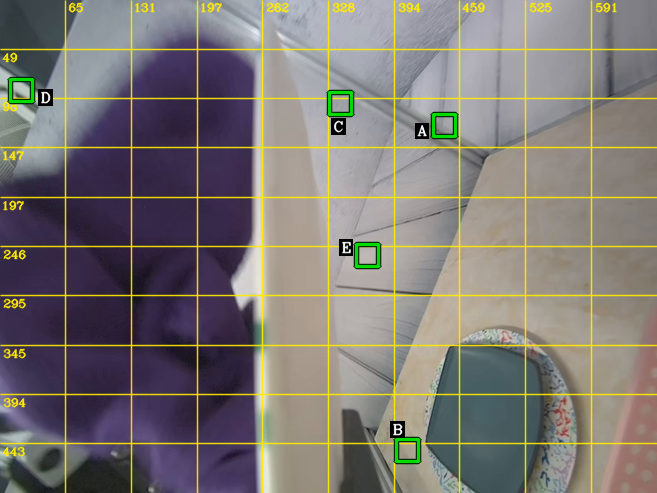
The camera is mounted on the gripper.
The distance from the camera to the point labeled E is 27.1in.
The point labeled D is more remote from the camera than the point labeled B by 30.6in.
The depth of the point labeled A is 26.7in.
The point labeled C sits 26.1in from the camera.
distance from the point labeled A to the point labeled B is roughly 26.2in
